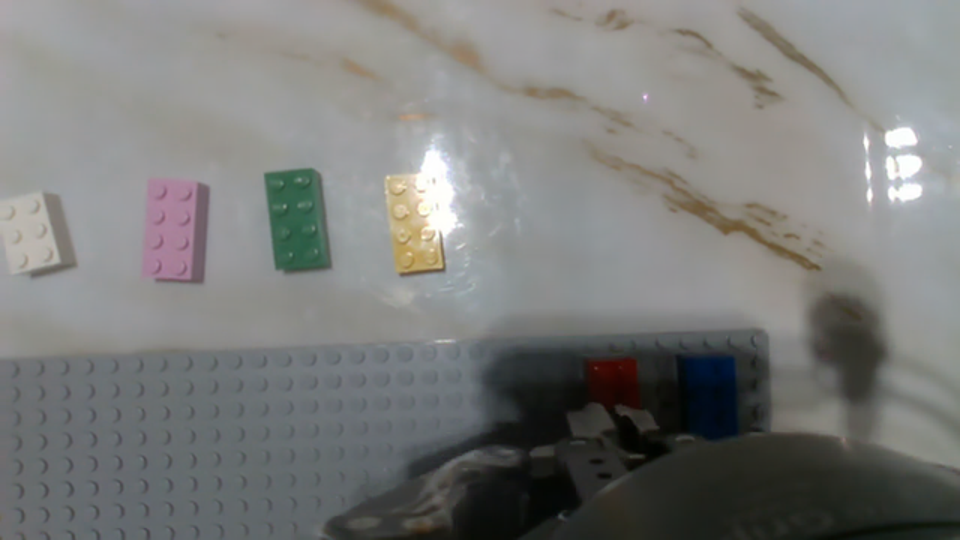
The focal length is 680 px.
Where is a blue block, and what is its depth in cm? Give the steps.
Position in the image: (707, 395)
Edges: (681, 398), (736, 395)
Size in pixels = √((736 − 681)² + (398 − 395)²) = 55 px
Physical size ≈ 1.7 cm
Depth = focal length × physical size / size in pixels = 680 × 1.7 / 55 = 21.0 cm
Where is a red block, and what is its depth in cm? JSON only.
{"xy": [612, 381], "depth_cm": 22.2}
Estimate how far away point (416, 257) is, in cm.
22.3
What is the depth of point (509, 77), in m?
0.23
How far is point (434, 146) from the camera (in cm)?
23.1
